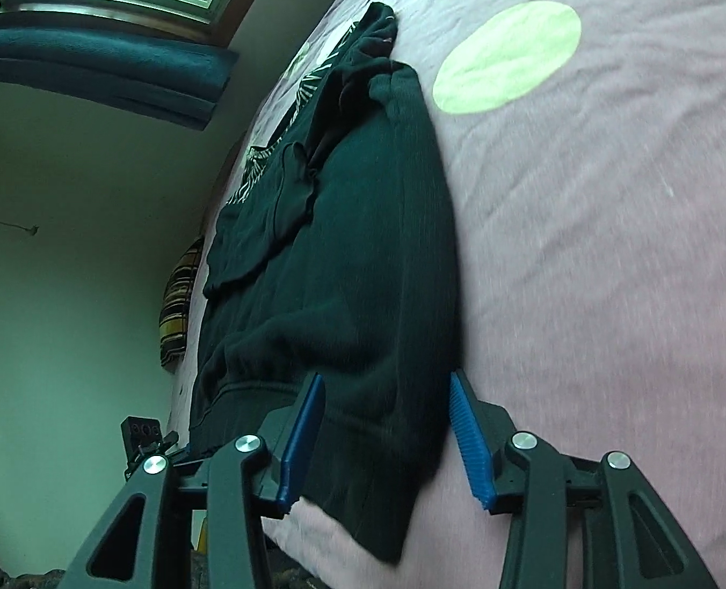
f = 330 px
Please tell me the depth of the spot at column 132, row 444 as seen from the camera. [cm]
The depth is 41.4 cm.

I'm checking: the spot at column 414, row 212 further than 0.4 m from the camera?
no

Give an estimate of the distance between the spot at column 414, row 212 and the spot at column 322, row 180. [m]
About 0.166 m, straight-line.

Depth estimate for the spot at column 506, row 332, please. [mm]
Depth: 111 mm.

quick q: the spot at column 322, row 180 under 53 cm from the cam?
yes

